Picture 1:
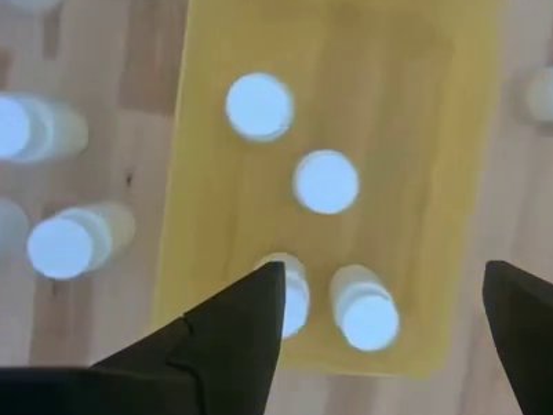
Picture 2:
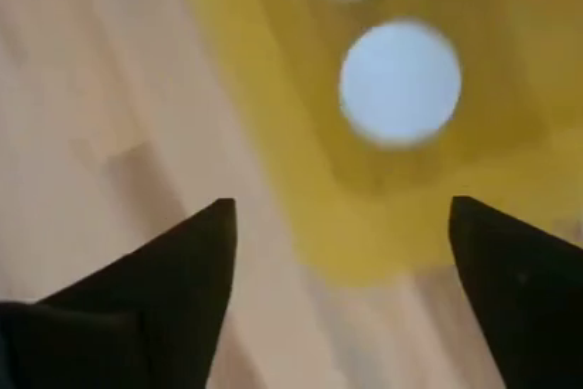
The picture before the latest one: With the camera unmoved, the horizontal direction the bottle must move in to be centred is right.
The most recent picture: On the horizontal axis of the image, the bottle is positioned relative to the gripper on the right.
